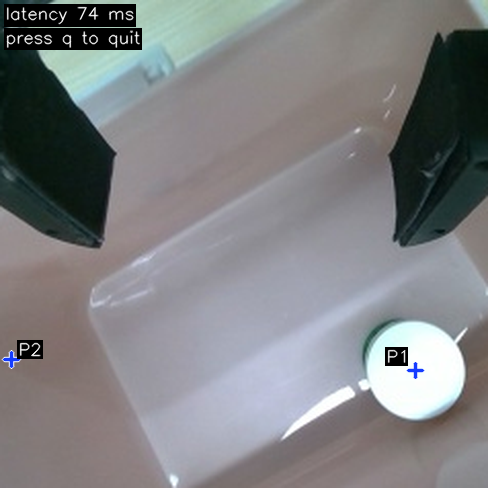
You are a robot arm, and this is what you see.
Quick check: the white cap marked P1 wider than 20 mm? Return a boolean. True
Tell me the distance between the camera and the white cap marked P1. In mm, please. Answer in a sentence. The camera is 184 mm from the white cap marked P1.
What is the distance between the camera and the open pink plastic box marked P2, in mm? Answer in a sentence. That's 193 mm.
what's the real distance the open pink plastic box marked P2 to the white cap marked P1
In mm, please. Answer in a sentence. They're about 174 mm apart.
